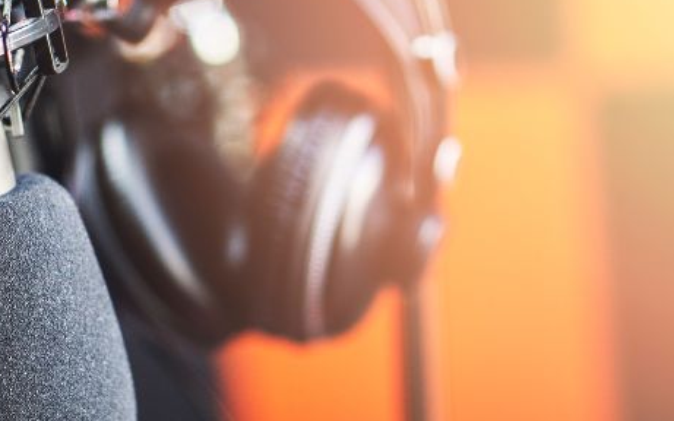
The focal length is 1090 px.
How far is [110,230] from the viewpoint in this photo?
67 centimetres

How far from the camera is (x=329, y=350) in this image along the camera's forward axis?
4.21 ft

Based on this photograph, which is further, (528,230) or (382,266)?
(528,230)

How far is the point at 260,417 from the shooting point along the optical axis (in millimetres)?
1311

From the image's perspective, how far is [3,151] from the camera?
1.21 ft

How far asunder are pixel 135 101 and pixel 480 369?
67cm

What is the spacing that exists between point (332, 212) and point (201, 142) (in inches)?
5.8

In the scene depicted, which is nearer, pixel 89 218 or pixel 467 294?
pixel 89 218

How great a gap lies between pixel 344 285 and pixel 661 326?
2.10 ft

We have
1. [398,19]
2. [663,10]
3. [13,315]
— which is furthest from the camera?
[663,10]

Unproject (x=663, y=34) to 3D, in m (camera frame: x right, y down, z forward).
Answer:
(0.33, -0.18, 1.11)

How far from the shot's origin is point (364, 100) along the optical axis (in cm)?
65

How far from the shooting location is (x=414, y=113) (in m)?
0.62

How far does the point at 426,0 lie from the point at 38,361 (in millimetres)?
335

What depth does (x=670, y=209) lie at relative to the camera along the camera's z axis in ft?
3.74

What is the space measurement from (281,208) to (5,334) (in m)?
0.29

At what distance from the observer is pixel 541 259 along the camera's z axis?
1.20 m

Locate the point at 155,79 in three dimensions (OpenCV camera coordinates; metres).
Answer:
(-0.12, -0.08, 0.70)

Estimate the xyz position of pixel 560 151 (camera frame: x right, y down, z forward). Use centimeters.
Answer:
(24, -6, 117)

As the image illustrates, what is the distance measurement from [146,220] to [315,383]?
654 millimetres

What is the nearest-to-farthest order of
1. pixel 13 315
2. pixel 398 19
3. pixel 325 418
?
1. pixel 13 315
2. pixel 398 19
3. pixel 325 418

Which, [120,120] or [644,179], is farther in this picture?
[644,179]

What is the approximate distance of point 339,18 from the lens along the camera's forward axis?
46.7 inches
